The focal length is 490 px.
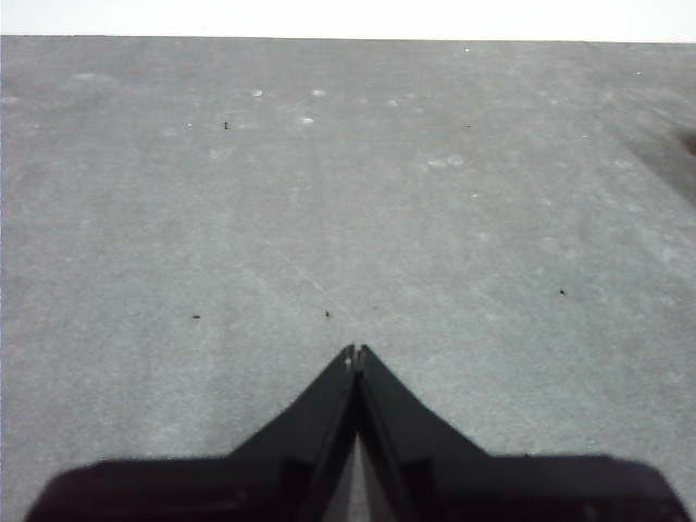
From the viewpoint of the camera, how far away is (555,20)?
2.358 ft

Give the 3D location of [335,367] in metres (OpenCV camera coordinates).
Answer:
(-0.005, 0.024, 0.115)

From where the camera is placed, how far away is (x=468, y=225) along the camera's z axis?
0.36 m

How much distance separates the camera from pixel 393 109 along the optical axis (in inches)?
20.36

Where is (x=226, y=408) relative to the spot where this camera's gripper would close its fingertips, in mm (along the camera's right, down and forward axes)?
(-61, 42, 102)

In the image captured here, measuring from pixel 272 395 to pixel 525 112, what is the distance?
42.6cm

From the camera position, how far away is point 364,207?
0.37m

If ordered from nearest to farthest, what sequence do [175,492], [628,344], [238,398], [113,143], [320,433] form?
1. [175,492]
2. [320,433]
3. [238,398]
4. [628,344]
5. [113,143]

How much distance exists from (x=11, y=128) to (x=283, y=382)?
375mm

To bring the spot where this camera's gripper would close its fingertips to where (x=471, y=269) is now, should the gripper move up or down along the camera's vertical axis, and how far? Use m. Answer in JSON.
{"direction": "up", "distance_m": 0.022}

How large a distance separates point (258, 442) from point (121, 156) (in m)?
0.39

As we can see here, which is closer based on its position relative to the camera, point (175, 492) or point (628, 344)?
point (175, 492)

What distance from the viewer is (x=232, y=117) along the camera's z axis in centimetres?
47.9

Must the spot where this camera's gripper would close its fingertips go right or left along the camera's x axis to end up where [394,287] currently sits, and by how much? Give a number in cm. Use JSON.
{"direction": "right", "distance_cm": 2.4}

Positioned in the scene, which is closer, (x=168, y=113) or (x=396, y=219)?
(x=396, y=219)

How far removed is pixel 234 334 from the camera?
0.884ft

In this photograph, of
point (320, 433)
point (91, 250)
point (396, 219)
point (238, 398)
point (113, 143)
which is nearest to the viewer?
point (320, 433)

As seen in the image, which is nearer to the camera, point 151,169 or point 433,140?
point 151,169

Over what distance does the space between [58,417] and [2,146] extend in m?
0.30

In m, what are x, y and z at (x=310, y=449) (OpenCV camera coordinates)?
(-0.007, 0.031, 0.081)

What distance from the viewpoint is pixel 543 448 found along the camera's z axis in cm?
22.8

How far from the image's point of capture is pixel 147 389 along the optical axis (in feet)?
0.79

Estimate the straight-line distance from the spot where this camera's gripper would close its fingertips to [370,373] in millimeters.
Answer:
22

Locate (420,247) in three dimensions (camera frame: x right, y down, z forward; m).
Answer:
(0.044, -0.010, 0.339)

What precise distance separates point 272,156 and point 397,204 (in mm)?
124

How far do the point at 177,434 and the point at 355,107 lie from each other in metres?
0.39

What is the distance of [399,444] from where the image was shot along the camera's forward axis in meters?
0.08
